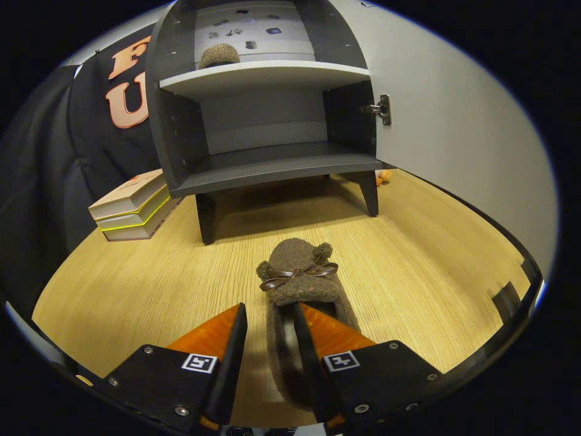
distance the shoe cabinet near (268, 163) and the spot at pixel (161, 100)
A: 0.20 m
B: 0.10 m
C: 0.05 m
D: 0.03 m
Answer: A: 0.20 m
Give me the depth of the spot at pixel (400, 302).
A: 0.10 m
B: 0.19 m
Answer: B: 0.19 m
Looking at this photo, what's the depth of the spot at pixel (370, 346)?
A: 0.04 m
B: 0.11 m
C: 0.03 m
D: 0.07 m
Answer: D: 0.07 m
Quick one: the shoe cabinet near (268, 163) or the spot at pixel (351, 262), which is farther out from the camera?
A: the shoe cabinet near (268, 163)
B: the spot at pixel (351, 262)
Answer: A: the shoe cabinet near (268, 163)
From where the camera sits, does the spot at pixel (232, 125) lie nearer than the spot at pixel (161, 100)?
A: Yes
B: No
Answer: B: No
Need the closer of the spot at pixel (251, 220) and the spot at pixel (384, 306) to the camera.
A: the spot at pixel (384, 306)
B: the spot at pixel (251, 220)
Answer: A: the spot at pixel (384, 306)
